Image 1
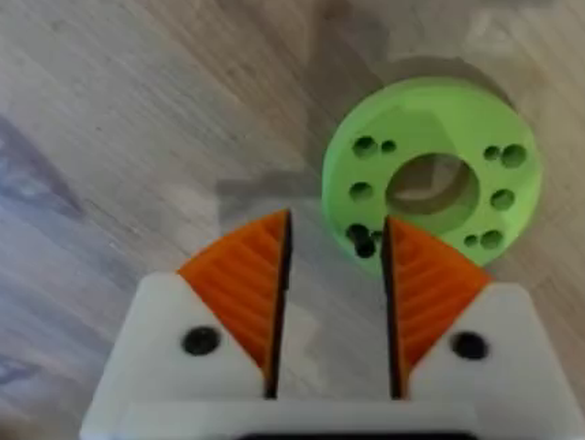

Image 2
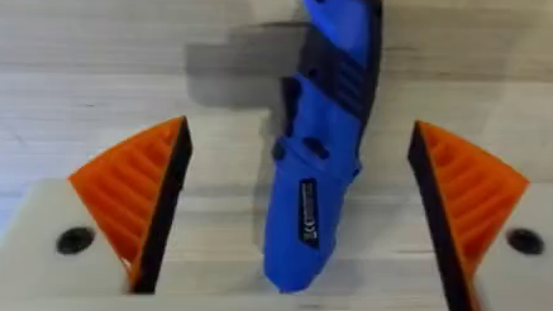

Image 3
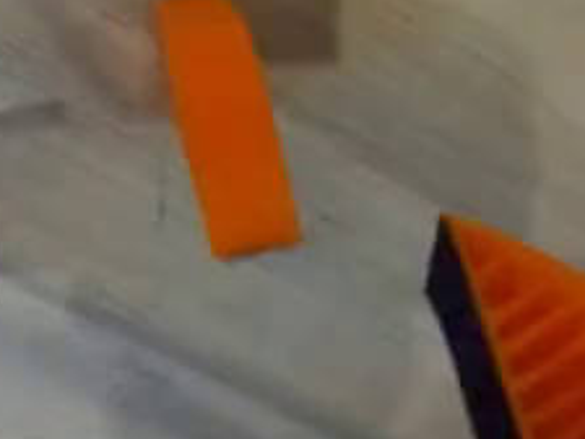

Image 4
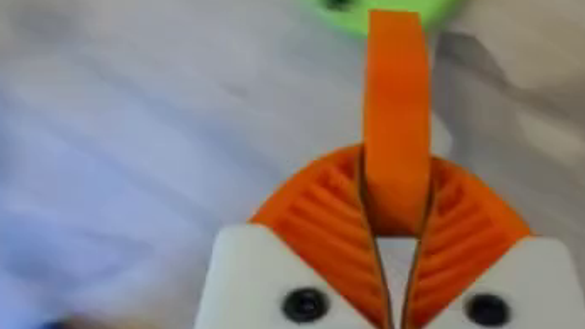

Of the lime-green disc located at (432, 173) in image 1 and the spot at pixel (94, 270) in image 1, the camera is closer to the lime-green disc located at (432, 173) in image 1.
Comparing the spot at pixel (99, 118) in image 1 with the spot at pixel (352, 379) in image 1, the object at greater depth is the spot at pixel (352, 379) in image 1.
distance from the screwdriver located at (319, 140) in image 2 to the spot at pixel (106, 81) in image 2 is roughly 134 mm
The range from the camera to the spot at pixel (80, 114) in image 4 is 395 mm.
